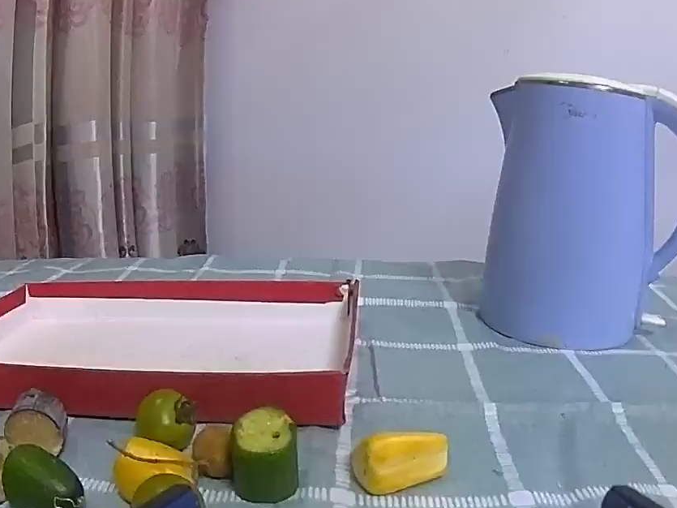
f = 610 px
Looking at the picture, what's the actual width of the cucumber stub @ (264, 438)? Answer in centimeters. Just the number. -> 3.2
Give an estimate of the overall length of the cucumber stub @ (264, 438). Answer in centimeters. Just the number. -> 4.7
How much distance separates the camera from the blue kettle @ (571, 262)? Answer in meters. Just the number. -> 0.487
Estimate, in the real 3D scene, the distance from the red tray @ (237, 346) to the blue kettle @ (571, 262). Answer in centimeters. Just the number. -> 27.9
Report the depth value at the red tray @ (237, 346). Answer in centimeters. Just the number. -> 46.0
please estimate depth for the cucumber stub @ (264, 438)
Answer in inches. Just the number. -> 11.0
